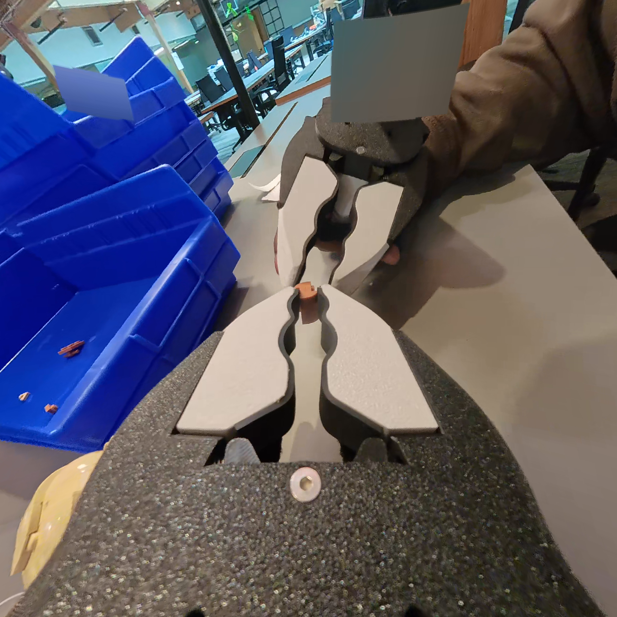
Is the spot at (199, 134) more than 0.2 m from where the picture was taken?
yep

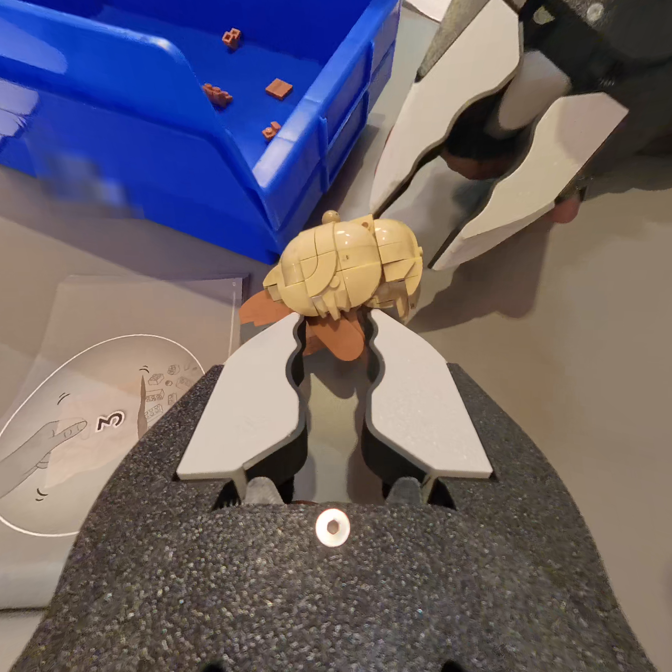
Is the spot at (553, 111) more than 0.24 m from where the picture was taken?
nope

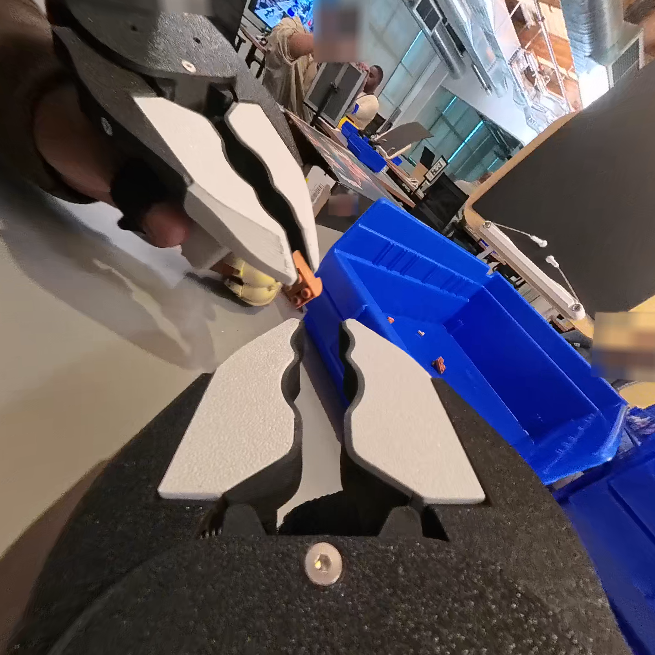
Is the spot at (557, 92) more than 2 m from where the picture was taken?
yep

